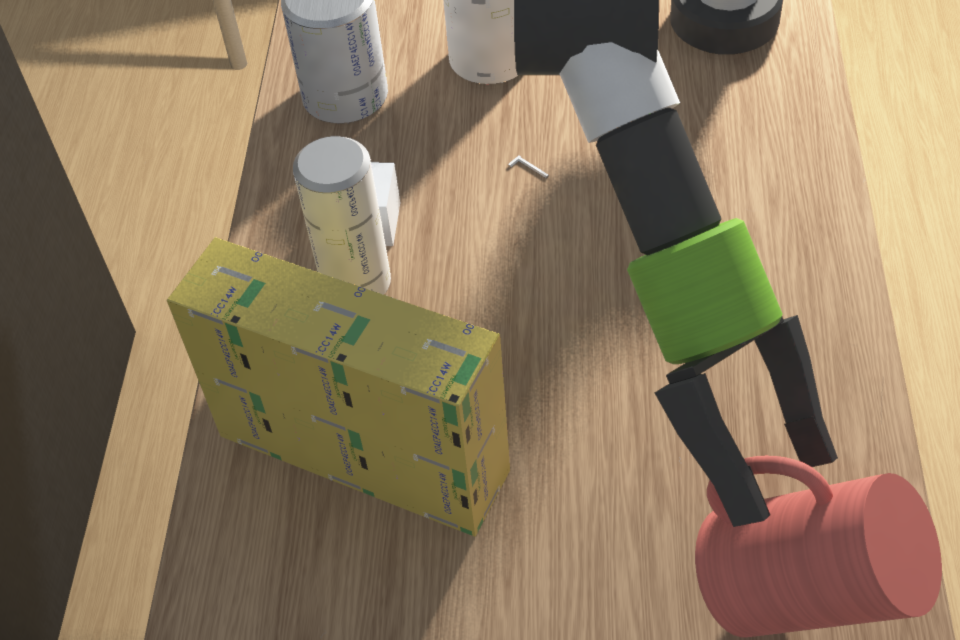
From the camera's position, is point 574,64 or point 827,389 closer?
point 574,64

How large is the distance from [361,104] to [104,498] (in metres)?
0.797

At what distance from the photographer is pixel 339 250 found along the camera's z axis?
91.8 centimetres

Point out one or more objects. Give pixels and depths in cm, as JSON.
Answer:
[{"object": "can", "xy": [337, 57], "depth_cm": 103.7}, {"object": "mug", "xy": [820, 555], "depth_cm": 70.6}]

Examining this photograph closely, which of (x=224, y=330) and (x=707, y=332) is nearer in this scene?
(x=707, y=332)

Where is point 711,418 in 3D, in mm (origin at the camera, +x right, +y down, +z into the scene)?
(124, 53, 699)

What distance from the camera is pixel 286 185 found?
105.8 cm

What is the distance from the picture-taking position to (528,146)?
1070 millimetres

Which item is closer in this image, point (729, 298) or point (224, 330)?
point (729, 298)

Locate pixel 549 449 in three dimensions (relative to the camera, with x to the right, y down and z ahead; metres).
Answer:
(0.048, 0.089, 0.890)

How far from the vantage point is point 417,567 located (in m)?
0.841

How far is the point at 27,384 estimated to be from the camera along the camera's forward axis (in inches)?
57.22

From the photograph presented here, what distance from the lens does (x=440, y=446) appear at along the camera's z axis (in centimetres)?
77.7

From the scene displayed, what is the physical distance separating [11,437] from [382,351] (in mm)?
804

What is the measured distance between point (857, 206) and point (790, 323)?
27.1 cm

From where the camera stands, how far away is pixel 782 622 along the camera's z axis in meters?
0.741

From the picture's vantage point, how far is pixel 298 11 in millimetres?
1020

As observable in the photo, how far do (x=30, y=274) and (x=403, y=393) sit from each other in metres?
0.856
